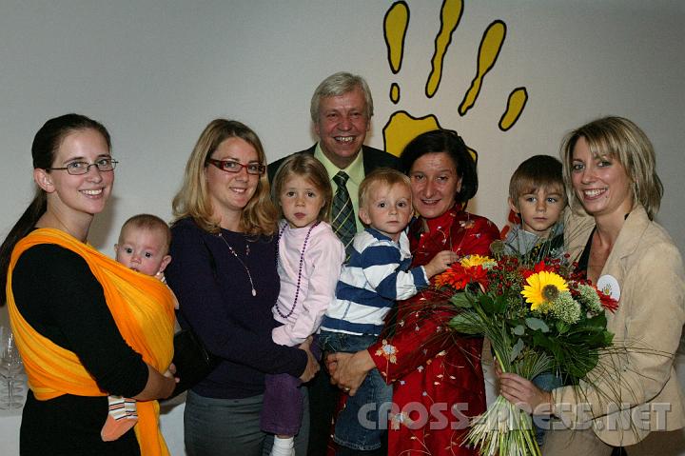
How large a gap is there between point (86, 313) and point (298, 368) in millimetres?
892

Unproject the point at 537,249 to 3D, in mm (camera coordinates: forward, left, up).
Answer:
(2482, -691, -78)

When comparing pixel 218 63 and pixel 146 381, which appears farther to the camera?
pixel 218 63

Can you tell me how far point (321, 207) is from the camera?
279cm

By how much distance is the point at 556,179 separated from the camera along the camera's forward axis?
119 inches

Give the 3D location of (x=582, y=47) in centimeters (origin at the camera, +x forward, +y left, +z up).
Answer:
(505, -174, 131)

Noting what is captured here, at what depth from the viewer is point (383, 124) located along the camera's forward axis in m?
4.64

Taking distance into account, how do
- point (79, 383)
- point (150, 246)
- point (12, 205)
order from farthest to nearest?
point (12, 205)
point (150, 246)
point (79, 383)

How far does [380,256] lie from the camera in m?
2.67

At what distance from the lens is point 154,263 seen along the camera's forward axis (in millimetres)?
2496

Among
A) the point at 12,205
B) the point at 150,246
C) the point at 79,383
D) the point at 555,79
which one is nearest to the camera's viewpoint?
the point at 79,383

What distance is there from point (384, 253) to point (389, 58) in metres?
2.29

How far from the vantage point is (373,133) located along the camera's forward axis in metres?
4.62

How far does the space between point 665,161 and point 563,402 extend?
362 centimetres

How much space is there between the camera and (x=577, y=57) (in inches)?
199

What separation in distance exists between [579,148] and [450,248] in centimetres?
61

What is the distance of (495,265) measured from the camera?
2238 millimetres

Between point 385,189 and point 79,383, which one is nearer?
point 79,383

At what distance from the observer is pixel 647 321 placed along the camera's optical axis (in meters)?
2.24

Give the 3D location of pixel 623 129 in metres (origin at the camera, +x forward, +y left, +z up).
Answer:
(2.41, -0.97, 0.34)

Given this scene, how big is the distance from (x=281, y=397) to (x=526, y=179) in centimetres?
141

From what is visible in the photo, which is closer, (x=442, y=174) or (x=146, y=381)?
(x=146, y=381)

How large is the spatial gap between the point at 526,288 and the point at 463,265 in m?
0.26
